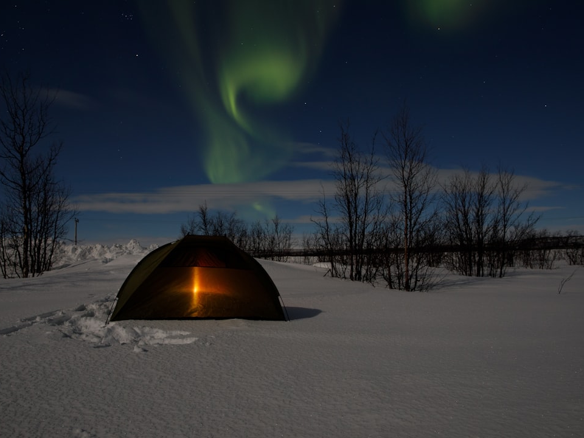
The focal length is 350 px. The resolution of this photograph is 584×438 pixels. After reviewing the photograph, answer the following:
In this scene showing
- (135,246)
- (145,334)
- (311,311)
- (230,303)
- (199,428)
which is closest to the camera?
(199,428)

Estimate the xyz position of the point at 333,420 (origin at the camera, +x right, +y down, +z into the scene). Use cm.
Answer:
(29, 143, 253)

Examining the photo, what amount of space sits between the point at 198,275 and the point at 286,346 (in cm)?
217

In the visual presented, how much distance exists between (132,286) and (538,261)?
26975 mm

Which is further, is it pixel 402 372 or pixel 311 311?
pixel 311 311

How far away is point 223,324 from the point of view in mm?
5332

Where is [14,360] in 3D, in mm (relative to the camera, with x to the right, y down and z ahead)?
(-2804, 1433, 3497)

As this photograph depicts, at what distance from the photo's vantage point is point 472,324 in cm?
590

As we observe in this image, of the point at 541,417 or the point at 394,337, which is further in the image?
the point at 394,337

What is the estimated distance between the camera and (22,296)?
8.02 metres

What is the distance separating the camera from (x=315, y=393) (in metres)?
2.97

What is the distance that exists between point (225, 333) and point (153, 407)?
86.2 inches

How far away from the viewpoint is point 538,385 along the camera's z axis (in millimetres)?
3180

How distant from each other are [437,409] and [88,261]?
728 inches

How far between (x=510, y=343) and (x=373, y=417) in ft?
10.1

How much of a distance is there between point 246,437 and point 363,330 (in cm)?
336

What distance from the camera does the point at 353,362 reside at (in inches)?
149

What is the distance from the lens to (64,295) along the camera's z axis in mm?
8077

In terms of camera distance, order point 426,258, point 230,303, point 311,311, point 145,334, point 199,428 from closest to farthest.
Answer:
1. point 199,428
2. point 145,334
3. point 230,303
4. point 311,311
5. point 426,258

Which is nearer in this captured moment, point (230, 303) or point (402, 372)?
point (402, 372)

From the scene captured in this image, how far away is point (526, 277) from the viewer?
15192mm

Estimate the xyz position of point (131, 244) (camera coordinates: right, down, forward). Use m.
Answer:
(-15.01, 2.45, 32.69)

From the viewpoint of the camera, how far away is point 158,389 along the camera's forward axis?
3.00m
